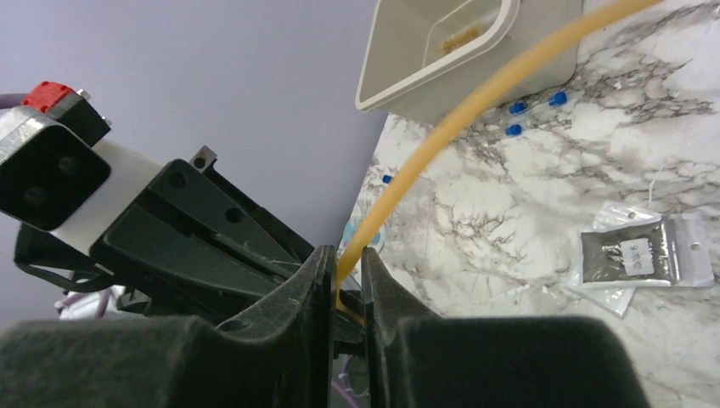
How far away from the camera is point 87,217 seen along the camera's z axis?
17.7 centimetres

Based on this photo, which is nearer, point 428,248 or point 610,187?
point 610,187

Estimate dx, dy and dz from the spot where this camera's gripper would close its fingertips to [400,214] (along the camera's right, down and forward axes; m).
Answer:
(0.073, -0.004, 0.501)

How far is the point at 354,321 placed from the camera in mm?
153

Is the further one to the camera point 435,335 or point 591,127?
point 591,127

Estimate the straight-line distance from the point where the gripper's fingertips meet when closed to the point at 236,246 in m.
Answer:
0.059

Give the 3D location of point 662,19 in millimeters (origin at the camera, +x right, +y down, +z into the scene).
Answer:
(290, -180, 351)

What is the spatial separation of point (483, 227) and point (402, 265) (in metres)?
0.175

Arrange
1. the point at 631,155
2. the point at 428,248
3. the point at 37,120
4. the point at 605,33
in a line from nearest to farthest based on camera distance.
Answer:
the point at 37,120 < the point at 631,155 < the point at 605,33 < the point at 428,248

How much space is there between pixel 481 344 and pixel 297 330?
0.159 feet

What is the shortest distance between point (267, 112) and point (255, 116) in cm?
2.6

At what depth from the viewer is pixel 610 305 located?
327 millimetres

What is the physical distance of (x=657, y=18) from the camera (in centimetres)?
35.5

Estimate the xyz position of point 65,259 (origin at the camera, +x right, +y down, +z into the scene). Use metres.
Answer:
(-0.179, 0.032, 0.220)

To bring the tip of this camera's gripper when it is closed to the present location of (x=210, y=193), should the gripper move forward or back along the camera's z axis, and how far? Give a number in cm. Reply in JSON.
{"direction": "forward", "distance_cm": 3.2}

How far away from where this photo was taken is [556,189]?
403mm

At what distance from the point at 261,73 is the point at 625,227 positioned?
63.7 cm

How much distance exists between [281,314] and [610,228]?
0.360 m

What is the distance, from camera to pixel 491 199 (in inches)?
18.96

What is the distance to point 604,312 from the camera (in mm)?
332

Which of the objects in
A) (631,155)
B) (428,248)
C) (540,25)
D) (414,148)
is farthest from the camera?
(414,148)

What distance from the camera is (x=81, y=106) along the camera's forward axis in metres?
0.167

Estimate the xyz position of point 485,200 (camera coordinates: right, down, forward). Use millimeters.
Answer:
(164, -8, 489)

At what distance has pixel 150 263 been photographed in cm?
16.5

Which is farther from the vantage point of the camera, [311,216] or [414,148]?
[311,216]

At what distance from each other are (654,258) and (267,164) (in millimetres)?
647

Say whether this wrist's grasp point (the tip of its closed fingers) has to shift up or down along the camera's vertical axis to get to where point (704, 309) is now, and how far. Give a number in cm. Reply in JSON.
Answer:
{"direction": "down", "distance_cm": 5.9}
